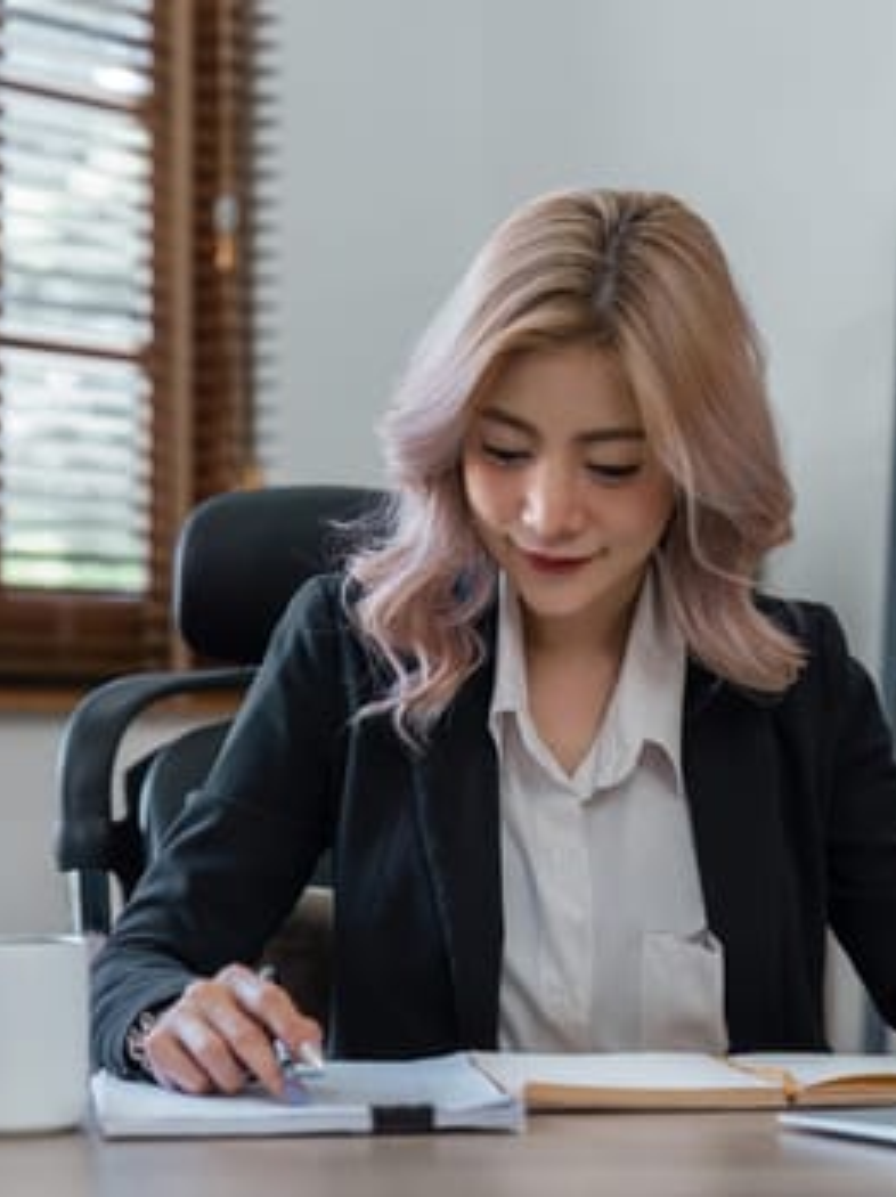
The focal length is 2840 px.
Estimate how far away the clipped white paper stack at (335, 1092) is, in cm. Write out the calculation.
Endpoints: (90, 1103), (515, 1092)
Actual size ≈ 20.4 cm
Size in pixels = √((515 − 90)² + (1103 − 1092)²) = 425 px
Distance from the camera = focal length × actual size / size in pixels = 2840 × 20.4 / 425 = 136.3 cm
